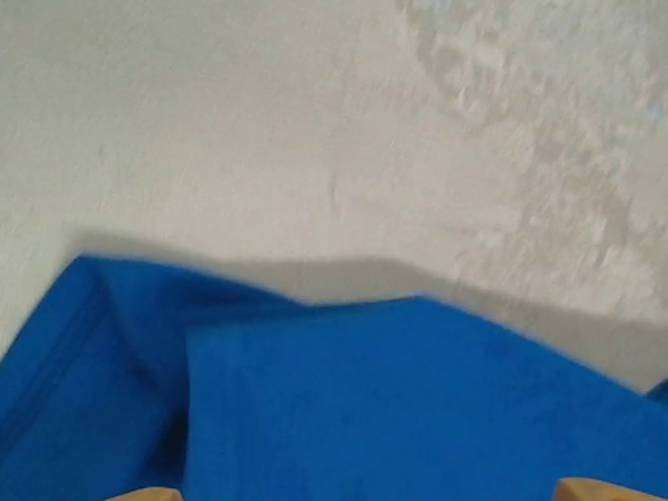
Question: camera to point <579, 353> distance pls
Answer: Approx. 30.4 cm.

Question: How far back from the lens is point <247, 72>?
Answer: Approx. 24.2 cm.

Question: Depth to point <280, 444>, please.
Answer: Approx. 19.5 cm.

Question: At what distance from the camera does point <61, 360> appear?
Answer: Approx. 19.2 cm.

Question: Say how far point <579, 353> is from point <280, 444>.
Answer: Approx. 17.8 cm.

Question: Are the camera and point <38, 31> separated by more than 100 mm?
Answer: Yes.

